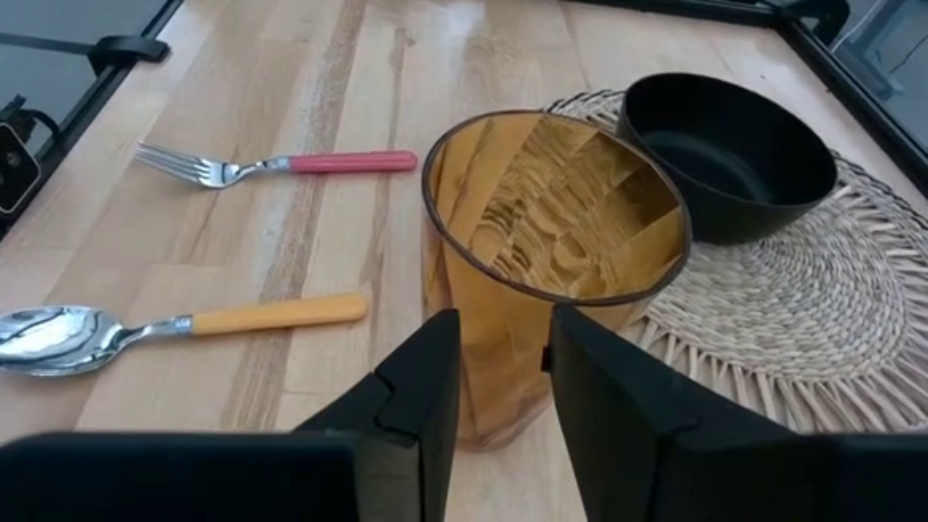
Query: Which direction and how far sideways to align the fingertips with the bowl seen at [745, 158]?
(A) right by 9.5 inches (B) left by 9.5 inches
Result: A
Query: How far to the left or right of where the gripper is pointing is the spoon seen at [45, 341]?
(A) left by 8.2 inches (B) right by 8.2 inches
Result: A
Query: Left or right: which way must the jaws travel to line up with the pink handle seen at [389, 161]?
(A) right (B) left
Result: B
Query: I want to know how far the pink handle seen at [389, 161] is from the camera.
(A) 71.0 inches (B) 15.5 inches (C) 25.7 inches (D) 42.7 inches
Result: B
